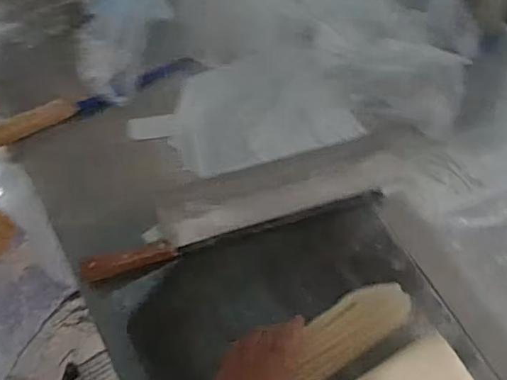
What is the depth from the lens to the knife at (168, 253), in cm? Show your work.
Edge pixels: (79, 269), (383, 195)
Real span across the line of sight ≈ 41.2 cm
Apparent span = sqrt((383 - 79)^2 + (269 - 195)^2) = 313 px
Focal length ≈ 530 px
Distance from the camera = focal length * real span / apparent span = 530 * 41.2 / 313 = 69.8 cm
